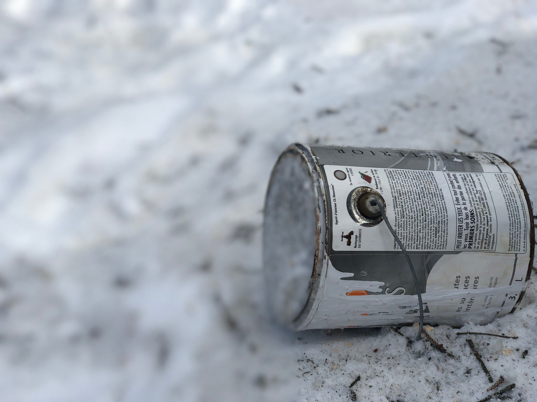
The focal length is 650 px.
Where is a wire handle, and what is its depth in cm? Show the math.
Position in the image: (409, 264)
Edge pixels: (375, 199), (421, 338)
Apparent span = sqrt((421 - 375)**2 + (338 - 199)**2) = 146 px
Real span ~ 12.3 cm
Depth = focal length * real span / apparent span = 650 * 12.3 / 146 = 54.8 cm
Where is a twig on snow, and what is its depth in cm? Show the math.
Position in the image: (487, 334)
Edge pixels: (457, 332), (517, 337)
Apparent span = sqrt((517 - 457)**2 + (337 - 332)**2) = 60 px
Real span ~ 5.6 cm
Depth = focal length * real span / apparent span = 650 * 5.6 / 60 = 60.7 cm
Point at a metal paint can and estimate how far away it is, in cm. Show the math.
Position in the image: (364, 253)
Edge pixels: (263, 238), (533, 236)
Apparent span = sqrt((533 - 263)**2 + (238 - 236)**2) = 270 px
Real span ~ 23.7 cm
Depth = focal length * real span / apparent span = 650 * 23.7 / 270 = 57.1 cm
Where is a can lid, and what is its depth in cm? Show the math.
Position in the image: (290, 235)
Edge pixels: (287, 325), (293, 148)
Apparent span = sqrt((293 - 287)**2 + (325 - 148)**2) = 177 px
Real span ~ 16.5 cm
Depth = focal length * real span / apparent span = 650 * 16.5 / 177 = 60.6 cm
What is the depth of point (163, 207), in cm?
78.7
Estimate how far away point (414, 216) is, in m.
0.556
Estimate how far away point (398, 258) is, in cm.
55.8
